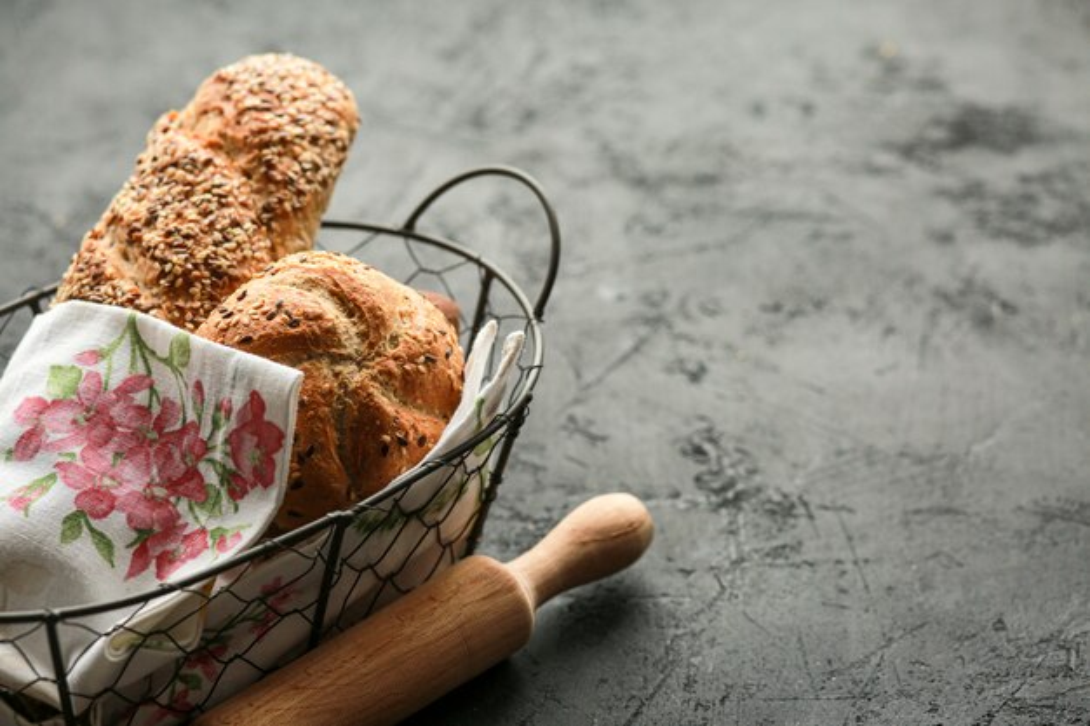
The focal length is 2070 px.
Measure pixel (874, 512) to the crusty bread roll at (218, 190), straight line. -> Close to 38.2 centimetres.
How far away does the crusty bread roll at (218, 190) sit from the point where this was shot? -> 95.9 centimetres, roughly.
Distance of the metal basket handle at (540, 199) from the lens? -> Estimated at 96.7 centimetres.
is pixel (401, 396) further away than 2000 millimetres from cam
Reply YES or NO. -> NO
